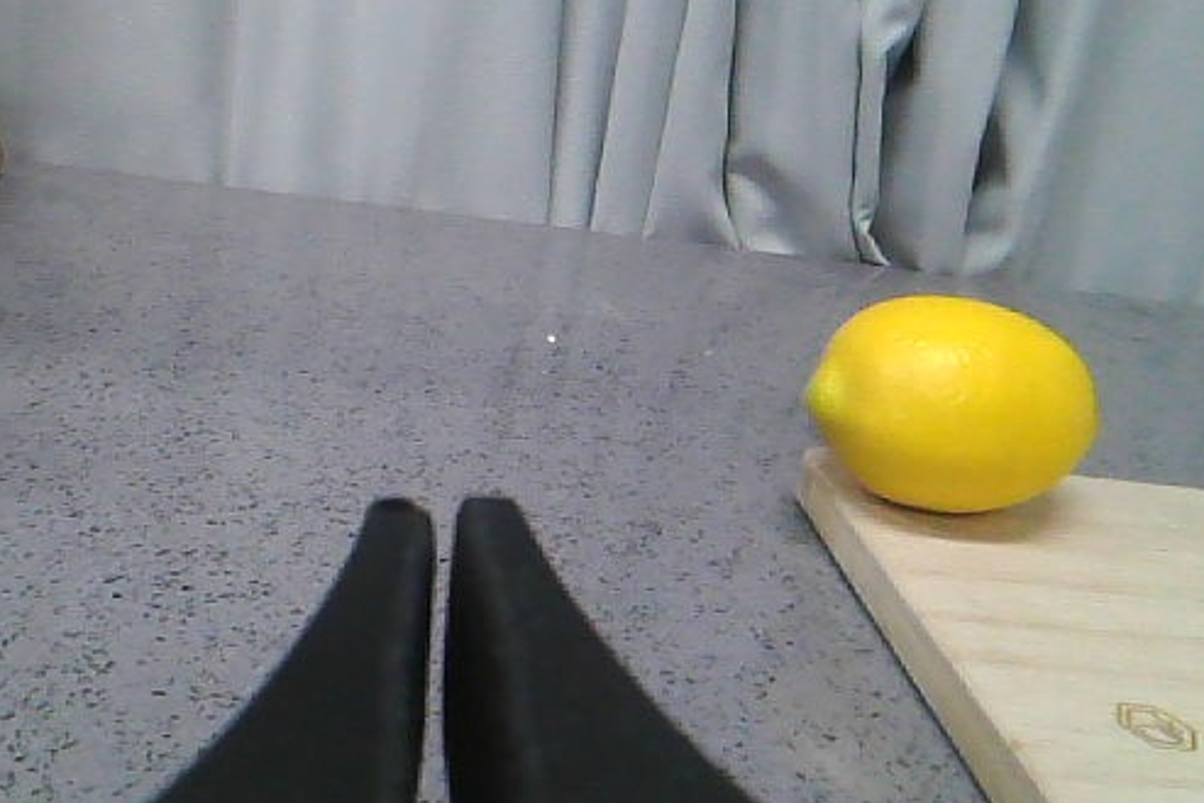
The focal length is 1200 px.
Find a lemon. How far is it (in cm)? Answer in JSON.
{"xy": [951, 401], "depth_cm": 34.4}
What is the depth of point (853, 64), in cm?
69.2
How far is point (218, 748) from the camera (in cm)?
7.3
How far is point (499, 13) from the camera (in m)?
0.698
